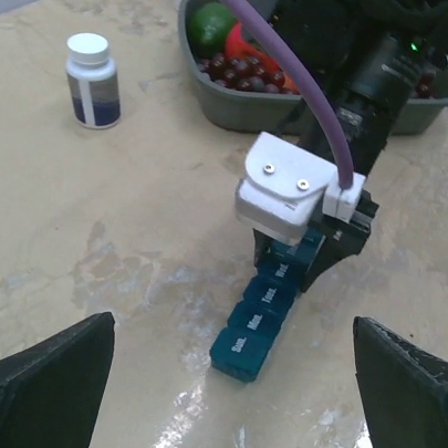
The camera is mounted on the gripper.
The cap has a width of 3.7 centimetres.
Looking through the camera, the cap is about 42.2 centimetres away.
